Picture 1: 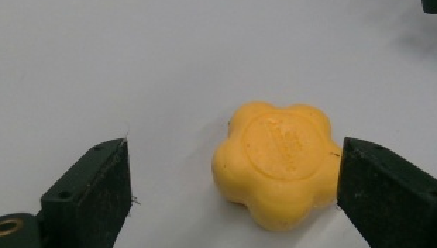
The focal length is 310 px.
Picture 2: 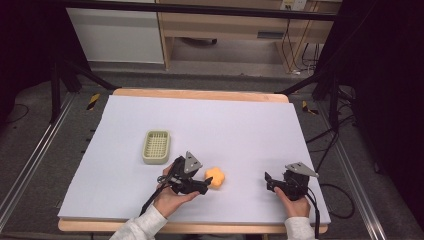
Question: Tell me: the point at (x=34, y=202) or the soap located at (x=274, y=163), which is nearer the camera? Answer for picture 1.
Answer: the soap located at (x=274, y=163)

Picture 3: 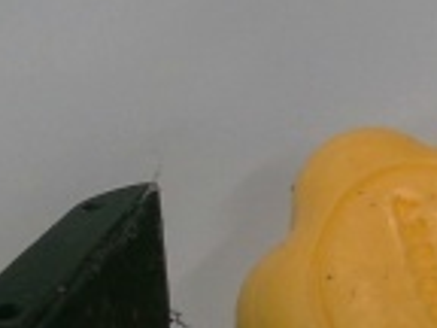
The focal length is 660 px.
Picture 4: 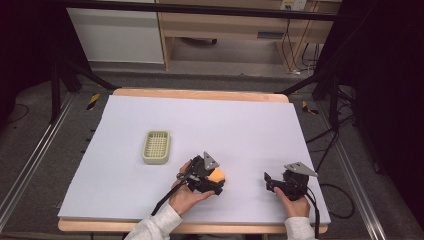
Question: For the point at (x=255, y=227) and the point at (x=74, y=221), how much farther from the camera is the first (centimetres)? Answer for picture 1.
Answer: 9.2 cm

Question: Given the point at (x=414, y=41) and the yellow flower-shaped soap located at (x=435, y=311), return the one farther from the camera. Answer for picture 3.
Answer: the point at (x=414, y=41)

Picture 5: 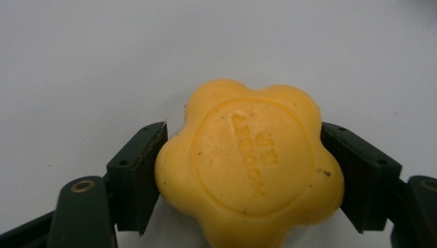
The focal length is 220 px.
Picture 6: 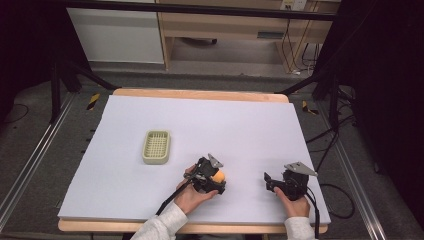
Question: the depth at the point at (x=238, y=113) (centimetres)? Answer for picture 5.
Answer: 6.8 cm

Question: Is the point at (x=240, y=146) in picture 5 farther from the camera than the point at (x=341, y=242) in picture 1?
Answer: no

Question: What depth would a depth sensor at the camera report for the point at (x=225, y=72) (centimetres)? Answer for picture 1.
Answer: 21.8 cm

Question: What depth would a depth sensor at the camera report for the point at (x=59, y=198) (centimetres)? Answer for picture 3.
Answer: 16.2 cm

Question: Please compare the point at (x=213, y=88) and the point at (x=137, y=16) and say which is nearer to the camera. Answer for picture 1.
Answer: the point at (x=213, y=88)

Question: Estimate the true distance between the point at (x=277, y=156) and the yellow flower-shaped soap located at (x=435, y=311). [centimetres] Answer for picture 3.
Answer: 6.6 cm

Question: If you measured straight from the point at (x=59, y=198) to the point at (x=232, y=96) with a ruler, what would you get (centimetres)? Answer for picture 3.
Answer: 4.7 cm

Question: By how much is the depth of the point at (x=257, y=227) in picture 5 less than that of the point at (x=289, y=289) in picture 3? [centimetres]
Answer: 4.4 cm

